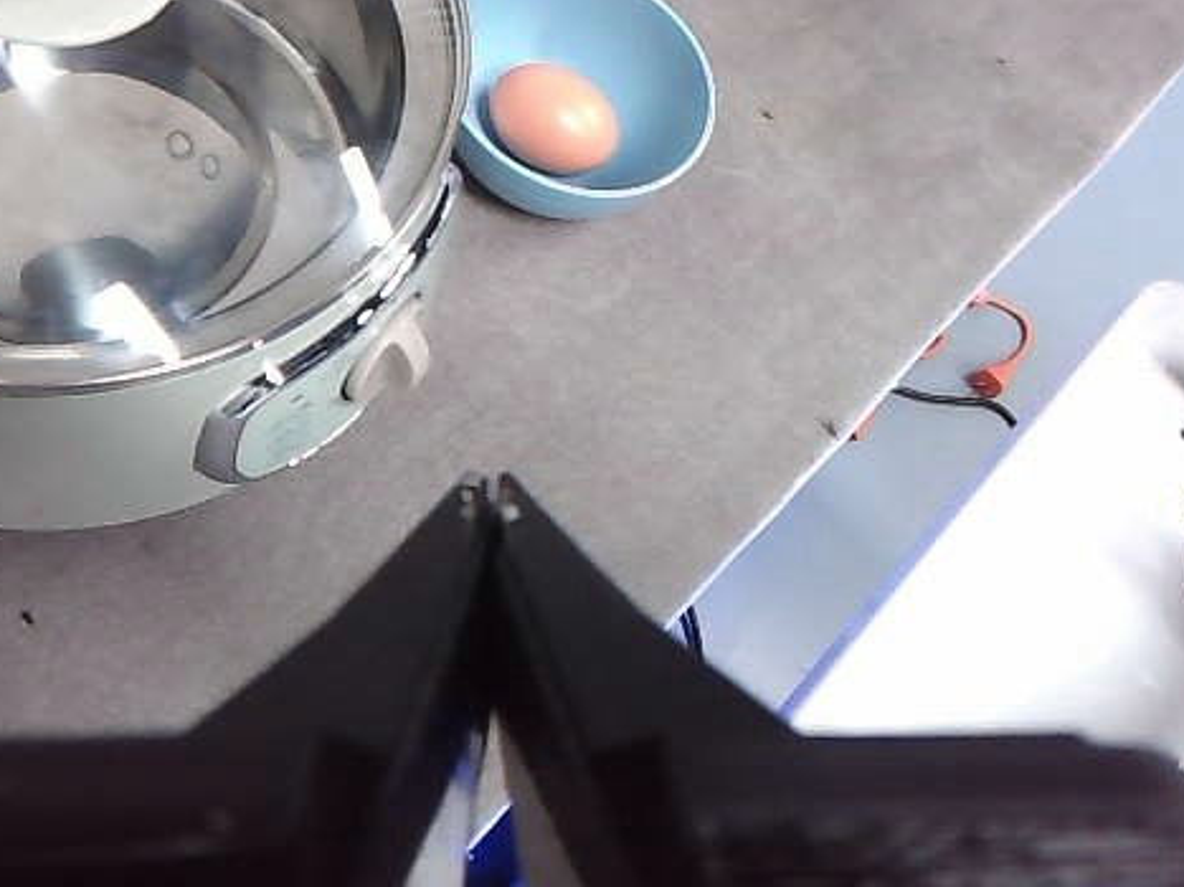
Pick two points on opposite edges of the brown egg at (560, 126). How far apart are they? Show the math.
Real span ≈ 5.6 cm
Opposite edges: (504, 70), (597, 164)
Apparent span = √((597 - 504)² + (164 - 70)²) = 132 px
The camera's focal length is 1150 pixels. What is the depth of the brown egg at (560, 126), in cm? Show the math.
Distance from the camera = focal length × real span / apparent span = 1150 × 5.6 / 132 = 48.8 cm
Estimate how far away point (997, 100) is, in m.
0.594
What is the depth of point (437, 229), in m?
0.345
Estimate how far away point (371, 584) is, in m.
0.101
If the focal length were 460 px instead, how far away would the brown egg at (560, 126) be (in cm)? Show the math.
Distance from the camera = focal length × real span / apparent span = 460 × 5.6 / 132 = 19.5 cm
